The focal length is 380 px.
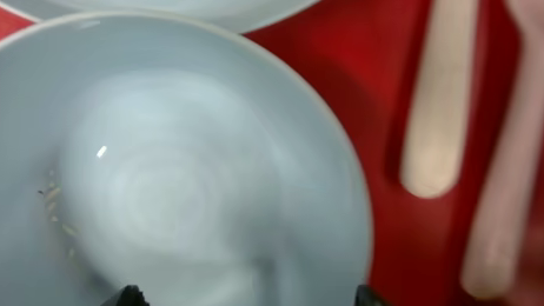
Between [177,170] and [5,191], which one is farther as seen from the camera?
[177,170]

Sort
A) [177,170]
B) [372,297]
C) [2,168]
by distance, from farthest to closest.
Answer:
[177,170], [2,168], [372,297]

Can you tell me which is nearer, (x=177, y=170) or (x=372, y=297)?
(x=372, y=297)

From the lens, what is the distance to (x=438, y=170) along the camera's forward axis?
0.467ft

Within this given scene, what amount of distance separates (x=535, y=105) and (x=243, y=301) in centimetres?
12.6

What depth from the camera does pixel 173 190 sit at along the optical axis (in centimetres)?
13.6

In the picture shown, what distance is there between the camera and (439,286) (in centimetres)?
15.7

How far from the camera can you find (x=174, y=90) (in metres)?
0.12

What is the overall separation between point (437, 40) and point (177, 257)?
12.0cm

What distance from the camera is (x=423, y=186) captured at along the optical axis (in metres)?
0.14

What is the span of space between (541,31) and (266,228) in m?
0.12

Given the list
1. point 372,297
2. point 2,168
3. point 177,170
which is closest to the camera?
point 372,297

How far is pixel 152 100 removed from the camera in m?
0.13

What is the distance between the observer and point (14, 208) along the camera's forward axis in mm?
114

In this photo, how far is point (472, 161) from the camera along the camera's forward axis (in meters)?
0.15

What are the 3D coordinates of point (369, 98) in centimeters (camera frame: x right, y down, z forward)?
(3.5, -2.0, 14.2)

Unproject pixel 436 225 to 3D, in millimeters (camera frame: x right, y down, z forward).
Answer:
(64, 29, 153)

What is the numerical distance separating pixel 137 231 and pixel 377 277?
96mm

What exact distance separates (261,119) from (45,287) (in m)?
0.09

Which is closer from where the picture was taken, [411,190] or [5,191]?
[5,191]

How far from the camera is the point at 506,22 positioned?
0.14m

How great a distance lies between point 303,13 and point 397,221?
0.280ft

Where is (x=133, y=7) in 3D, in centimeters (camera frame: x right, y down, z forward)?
(-4.5, -4.8, 12.5)
